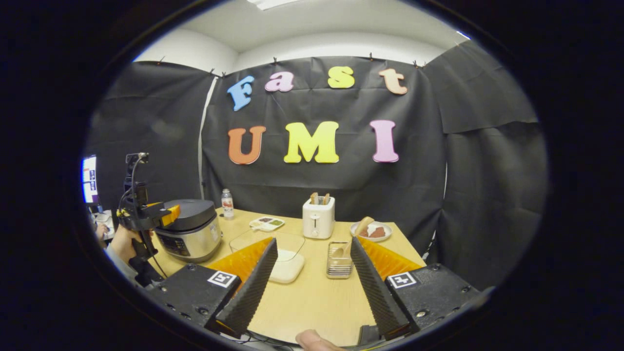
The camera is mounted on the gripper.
Identify the one closer to the camera: the spot at pixel (299, 282) or the spot at pixel (369, 85).
spot at pixel (299, 282)
the depth at the spot at pixel (423, 115)? I need it in inches. Leave out the unit.
31.9
When you look at this picture and think about how far things are from the camera, which would you say is nearer, the spot at pixel (272, 119) or the spot at pixel (316, 234)?
spot at pixel (316, 234)
Find the distance between the spot at pixel (204, 147) and the camera. I need it in inches. Leave out the unit.
40.5
Checking: how far is the spot at pixel (232, 111) from my camera right now? I need it in inches. Leave out the unit.
40.8
